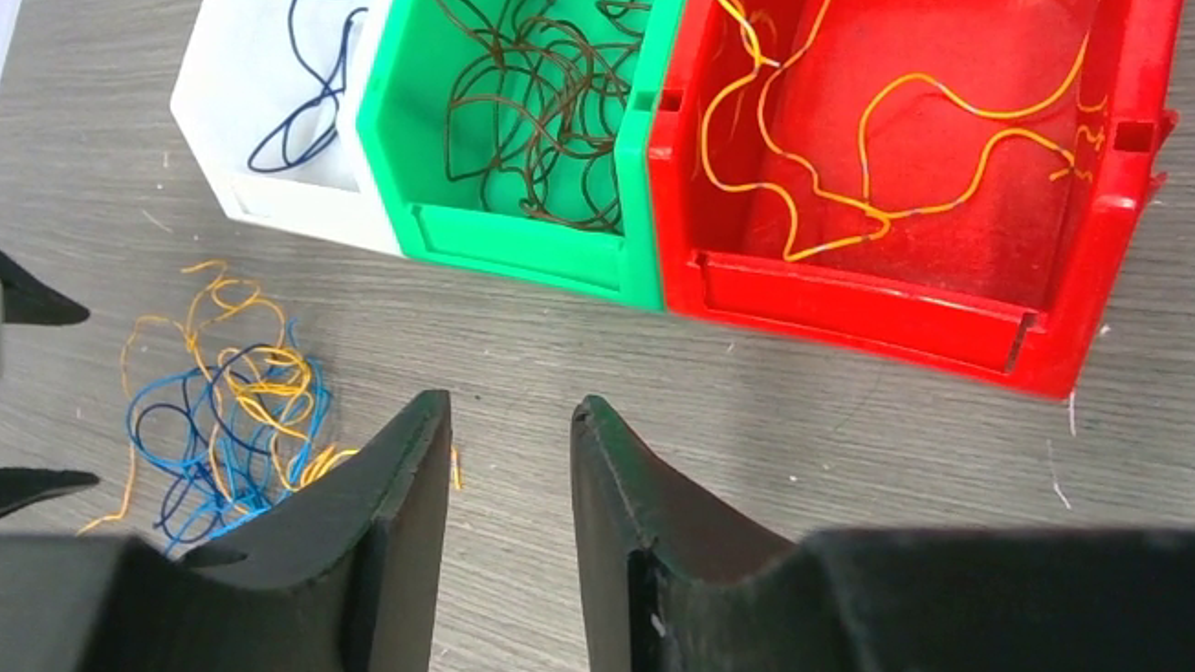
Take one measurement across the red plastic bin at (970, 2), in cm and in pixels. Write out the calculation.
True size ≈ 12.3 cm
Edge pixels: (680, 29), (1165, 138)
Size in pixels = √((1165 − 680)² + (138 − 29)²) = 497 px
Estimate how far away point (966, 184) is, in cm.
26.0
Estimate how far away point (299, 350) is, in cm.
40.5
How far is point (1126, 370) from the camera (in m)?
0.23
